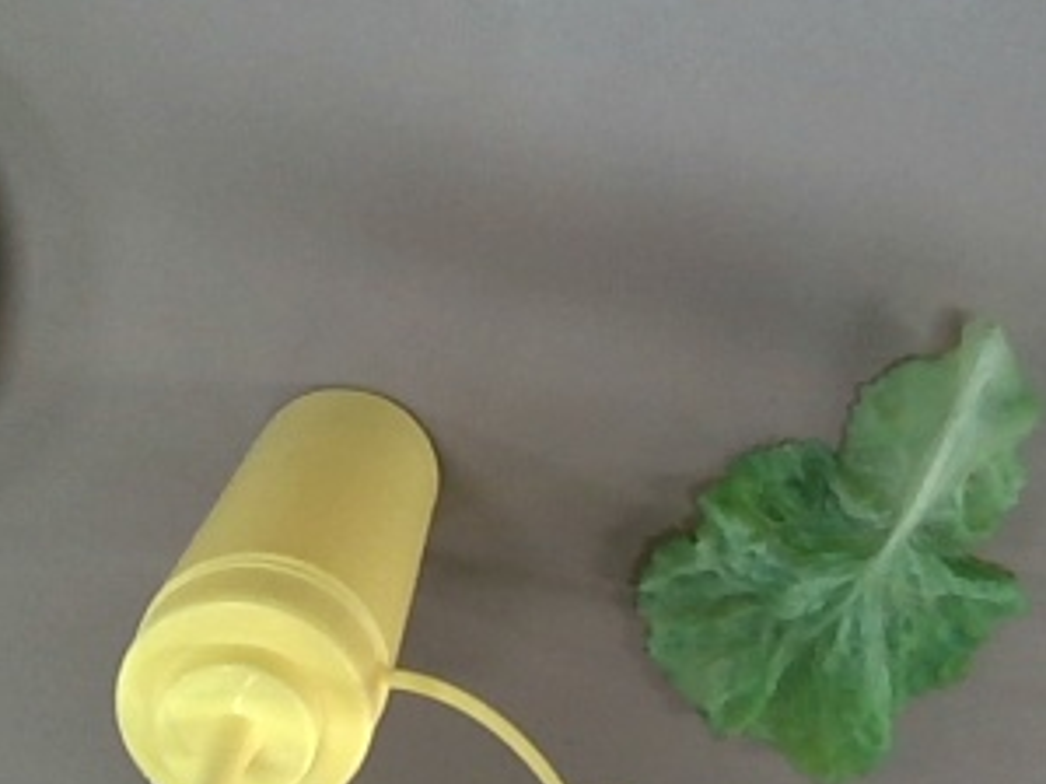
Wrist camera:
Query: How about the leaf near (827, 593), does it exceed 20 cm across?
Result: No
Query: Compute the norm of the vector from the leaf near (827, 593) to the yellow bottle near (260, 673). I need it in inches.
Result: Approx. 8.6 in
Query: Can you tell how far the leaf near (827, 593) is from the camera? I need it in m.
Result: Approx. 0.458 m
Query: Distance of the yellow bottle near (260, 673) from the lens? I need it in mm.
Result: Approx. 310 mm
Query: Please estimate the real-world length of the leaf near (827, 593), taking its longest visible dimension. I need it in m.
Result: Approx. 0.157 m
